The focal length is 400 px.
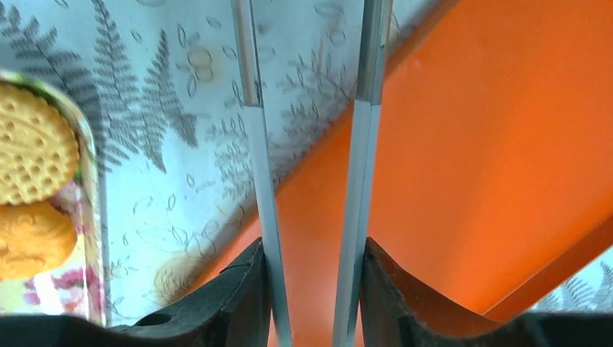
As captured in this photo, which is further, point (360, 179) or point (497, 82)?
point (497, 82)

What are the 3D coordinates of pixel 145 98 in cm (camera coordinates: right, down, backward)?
(-6.5, -3.0, -16.4)

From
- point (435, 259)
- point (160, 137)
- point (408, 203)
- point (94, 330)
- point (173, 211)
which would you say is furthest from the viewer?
point (435, 259)

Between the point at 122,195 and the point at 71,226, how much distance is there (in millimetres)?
24

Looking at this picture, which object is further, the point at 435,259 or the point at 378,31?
the point at 435,259

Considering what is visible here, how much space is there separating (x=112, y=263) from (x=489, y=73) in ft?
0.69

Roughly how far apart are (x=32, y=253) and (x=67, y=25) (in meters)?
0.09

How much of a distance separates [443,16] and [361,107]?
0.246 ft

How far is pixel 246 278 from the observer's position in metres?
0.10

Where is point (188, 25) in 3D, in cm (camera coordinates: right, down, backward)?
(-4.4, -5.6, -15.3)

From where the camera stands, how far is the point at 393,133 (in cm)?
19.1

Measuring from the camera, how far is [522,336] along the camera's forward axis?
0.03 m

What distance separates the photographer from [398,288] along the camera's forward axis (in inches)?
3.47

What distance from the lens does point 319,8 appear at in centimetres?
15.8

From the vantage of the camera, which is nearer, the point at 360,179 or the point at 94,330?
the point at 94,330

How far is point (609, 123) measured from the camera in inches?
8.31

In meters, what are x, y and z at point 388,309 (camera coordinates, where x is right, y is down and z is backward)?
(0.017, 0.028, -0.080)

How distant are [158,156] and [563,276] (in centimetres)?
27.1

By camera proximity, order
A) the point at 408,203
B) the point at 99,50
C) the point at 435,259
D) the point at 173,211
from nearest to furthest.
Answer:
the point at 99,50, the point at 173,211, the point at 408,203, the point at 435,259

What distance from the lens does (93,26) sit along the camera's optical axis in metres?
0.15

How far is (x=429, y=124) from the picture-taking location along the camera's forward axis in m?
0.19

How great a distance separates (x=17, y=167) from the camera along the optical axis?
15.4 cm

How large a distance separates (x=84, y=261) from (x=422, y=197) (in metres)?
0.18
